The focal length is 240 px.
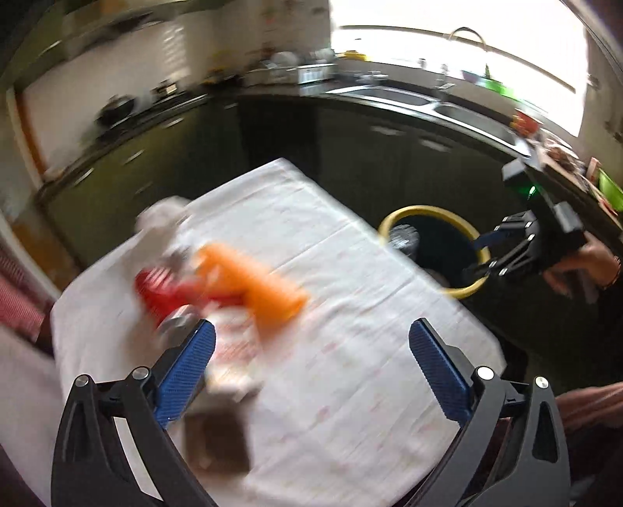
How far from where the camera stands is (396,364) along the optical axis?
9.24 inches

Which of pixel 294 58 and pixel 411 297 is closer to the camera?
pixel 411 297

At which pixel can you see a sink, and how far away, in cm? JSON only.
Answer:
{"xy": [389, 94], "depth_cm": 89.1}

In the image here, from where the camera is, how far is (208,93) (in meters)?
1.242

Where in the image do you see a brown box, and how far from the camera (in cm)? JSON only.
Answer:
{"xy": [216, 441], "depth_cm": 18.2}

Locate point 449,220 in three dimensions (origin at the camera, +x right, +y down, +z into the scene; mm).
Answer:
(310, -80, 461)

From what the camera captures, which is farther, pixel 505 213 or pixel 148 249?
pixel 505 213

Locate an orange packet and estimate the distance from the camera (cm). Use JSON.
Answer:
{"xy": [249, 285], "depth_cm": 26.0}

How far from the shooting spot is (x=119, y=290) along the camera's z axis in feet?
1.030

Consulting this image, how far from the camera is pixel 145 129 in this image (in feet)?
3.279

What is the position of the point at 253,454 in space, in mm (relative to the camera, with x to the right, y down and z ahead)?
(-56, 198, 175)

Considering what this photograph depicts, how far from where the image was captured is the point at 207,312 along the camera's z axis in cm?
23.8

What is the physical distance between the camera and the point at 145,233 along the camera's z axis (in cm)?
32.9

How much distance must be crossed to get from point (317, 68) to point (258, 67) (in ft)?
1.604

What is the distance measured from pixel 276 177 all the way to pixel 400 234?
280 mm

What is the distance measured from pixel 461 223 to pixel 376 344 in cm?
36.3

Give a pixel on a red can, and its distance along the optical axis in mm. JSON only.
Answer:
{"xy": [164, 291], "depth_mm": 243}

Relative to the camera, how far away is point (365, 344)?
0.835 feet

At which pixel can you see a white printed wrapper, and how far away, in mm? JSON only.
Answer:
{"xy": [234, 351], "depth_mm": 217}

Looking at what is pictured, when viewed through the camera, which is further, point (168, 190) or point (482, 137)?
point (168, 190)

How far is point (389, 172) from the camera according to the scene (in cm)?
80.5

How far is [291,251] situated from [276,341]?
13.9cm
